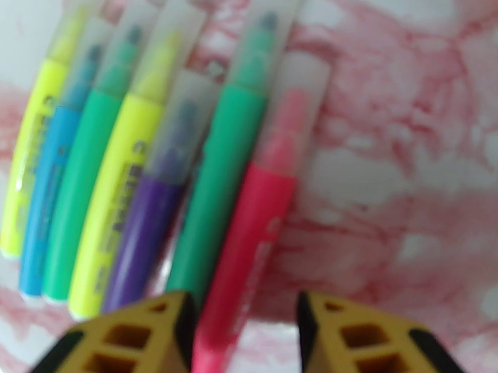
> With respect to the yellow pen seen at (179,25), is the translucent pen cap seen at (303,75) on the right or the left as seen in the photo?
right
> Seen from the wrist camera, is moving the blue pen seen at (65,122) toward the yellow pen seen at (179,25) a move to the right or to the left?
right
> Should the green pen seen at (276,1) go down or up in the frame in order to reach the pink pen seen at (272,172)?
down
